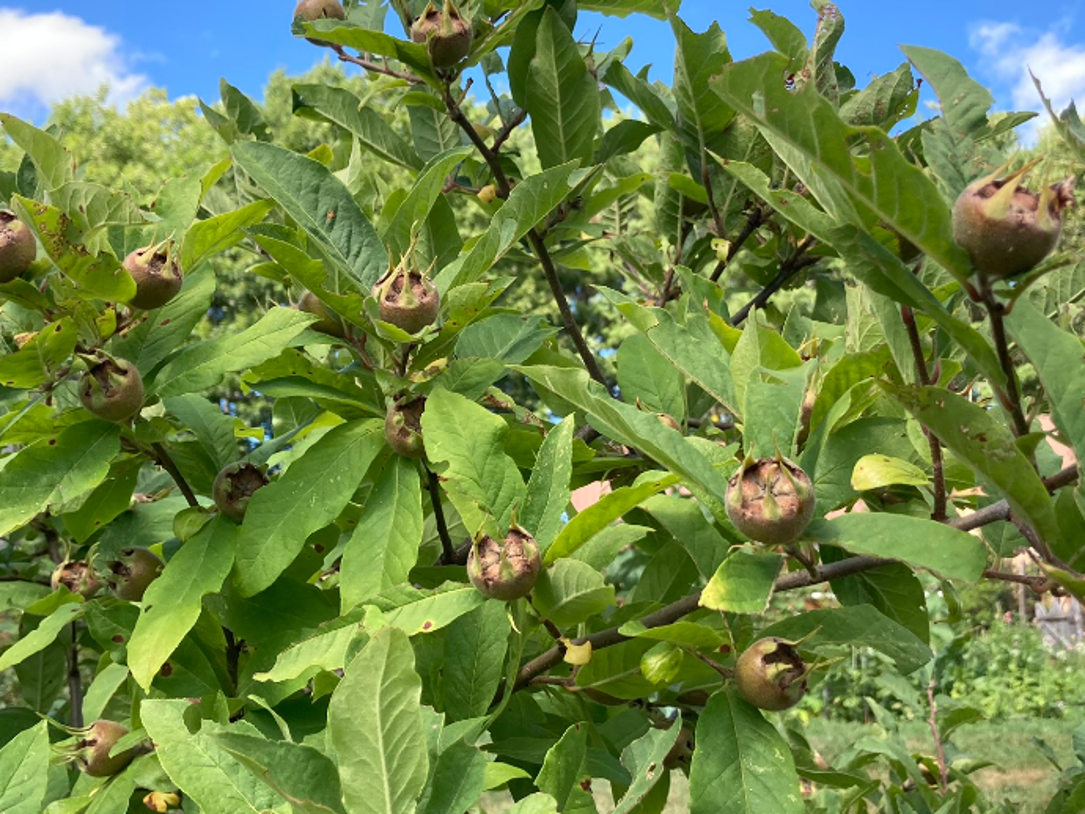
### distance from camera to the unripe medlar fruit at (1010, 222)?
The depth of the unripe medlar fruit at (1010, 222) is 38 cm.

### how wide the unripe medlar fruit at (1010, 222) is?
The width across the unripe medlar fruit at (1010, 222) works out to 3 cm.

